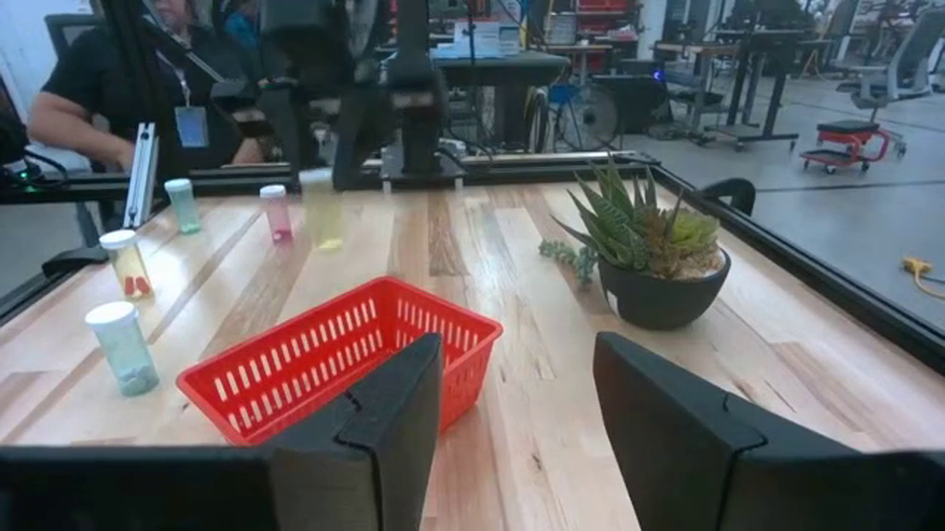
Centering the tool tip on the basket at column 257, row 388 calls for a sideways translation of 14.2 centimeters left.
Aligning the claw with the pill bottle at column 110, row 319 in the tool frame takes 24.3 centimeters left and 8.2 centimeters down.
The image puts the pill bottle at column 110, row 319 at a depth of 30.3 centimeters.
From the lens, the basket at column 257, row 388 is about 29.0 centimeters away.
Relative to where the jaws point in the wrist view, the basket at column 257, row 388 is 11.5 centimeters down.
